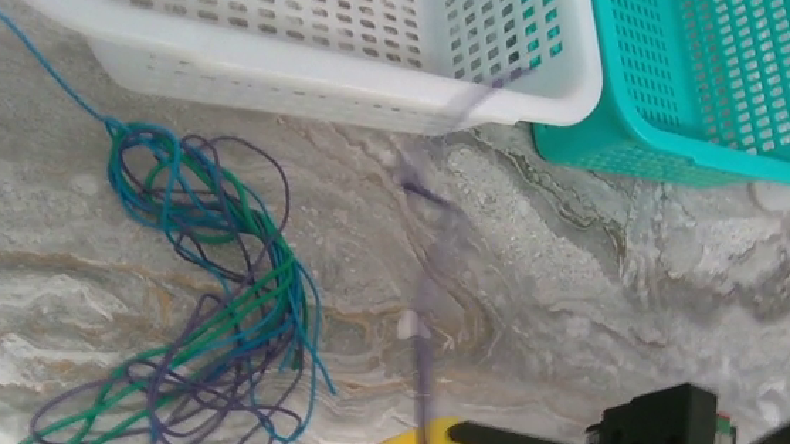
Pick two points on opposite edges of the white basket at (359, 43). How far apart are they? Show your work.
Actual span ≈ 23.9 cm
Edges: (91, 47), (597, 47)
Span in pixels = 597 - 91 = 506 px
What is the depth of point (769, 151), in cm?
45.9
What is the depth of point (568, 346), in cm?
38.5
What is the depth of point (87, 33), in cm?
17.2
